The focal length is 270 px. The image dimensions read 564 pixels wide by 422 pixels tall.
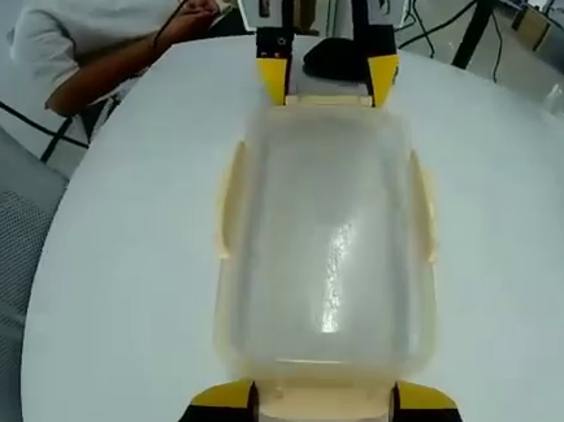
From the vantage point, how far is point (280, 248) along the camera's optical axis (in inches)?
5.86

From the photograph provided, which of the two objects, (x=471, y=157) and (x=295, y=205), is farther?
(x=471, y=157)

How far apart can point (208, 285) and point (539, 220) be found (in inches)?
12.20

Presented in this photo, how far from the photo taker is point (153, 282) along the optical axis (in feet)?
0.588

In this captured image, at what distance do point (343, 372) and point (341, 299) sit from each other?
0.037m

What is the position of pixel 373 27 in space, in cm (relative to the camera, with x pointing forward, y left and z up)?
(15.1, -5.6, 13.0)

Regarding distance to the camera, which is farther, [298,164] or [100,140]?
[100,140]

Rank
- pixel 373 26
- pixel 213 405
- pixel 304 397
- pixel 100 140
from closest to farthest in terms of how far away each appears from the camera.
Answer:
1. pixel 213 405
2. pixel 304 397
3. pixel 373 26
4. pixel 100 140

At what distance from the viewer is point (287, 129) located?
0.206 metres

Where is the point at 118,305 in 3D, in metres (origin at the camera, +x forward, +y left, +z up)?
(0.172, 0.126, -0.065)

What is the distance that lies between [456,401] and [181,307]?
20.2 cm

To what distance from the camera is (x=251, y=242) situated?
15.3 centimetres

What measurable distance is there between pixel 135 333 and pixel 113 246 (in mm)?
75

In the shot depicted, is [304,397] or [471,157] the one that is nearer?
[304,397]

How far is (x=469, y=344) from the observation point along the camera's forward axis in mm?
141

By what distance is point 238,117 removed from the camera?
252 millimetres

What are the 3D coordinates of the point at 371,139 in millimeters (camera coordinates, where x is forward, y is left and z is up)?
(194, -65, 55)

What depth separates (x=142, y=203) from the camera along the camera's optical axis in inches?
8.38

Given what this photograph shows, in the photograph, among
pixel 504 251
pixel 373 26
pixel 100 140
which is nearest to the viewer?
pixel 373 26

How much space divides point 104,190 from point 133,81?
0.373 m

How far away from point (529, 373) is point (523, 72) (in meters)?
3.458

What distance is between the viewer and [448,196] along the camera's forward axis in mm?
199

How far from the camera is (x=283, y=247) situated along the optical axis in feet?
0.489
